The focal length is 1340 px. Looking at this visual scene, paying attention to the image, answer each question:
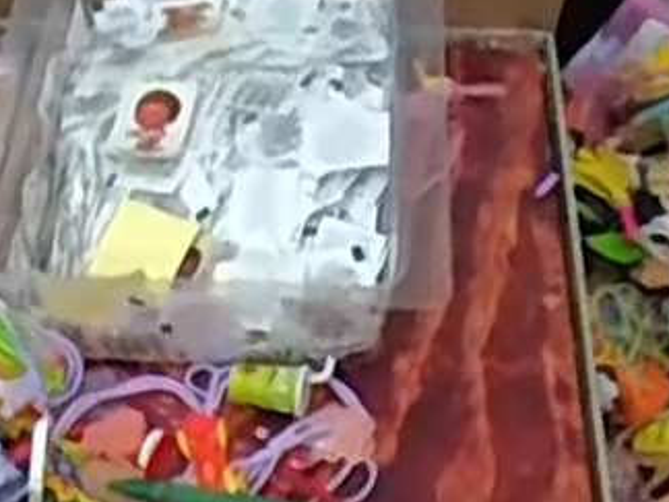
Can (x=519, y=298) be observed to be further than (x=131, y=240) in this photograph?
Yes

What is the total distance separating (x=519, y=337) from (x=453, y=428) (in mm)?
46

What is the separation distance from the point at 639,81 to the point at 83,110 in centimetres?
42.8

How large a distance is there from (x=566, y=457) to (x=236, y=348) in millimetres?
118

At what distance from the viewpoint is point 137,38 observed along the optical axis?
0.56m

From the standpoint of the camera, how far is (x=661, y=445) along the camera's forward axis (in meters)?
0.70

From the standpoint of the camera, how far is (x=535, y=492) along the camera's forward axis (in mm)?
447

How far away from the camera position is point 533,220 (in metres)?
0.53

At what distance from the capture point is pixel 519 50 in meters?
0.59

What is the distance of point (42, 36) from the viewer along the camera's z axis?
1.834ft

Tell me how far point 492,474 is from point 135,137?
180 millimetres

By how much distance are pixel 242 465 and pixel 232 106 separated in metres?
0.15

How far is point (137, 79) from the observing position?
1.699 ft

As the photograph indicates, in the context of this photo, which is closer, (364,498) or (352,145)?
(364,498)

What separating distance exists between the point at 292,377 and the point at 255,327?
0.02 meters

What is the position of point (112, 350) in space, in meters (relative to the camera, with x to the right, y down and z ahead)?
(-0.079, 0.035, 0.469)

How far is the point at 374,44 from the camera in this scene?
54.2 cm

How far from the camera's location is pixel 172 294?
43.9 centimetres

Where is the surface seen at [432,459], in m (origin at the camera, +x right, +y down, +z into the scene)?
(0.033, 0.071, 0.457)

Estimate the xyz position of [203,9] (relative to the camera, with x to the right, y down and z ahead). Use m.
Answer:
(-0.055, -0.102, 0.566)
